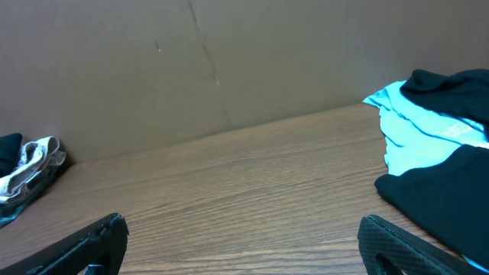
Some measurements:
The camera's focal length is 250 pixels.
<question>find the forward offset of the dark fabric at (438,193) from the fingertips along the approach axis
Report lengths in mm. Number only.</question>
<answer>166</answer>
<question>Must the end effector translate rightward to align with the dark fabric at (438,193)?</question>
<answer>yes</answer>
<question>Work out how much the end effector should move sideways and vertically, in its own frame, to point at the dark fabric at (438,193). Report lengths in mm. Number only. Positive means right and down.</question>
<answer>232, 111</answer>
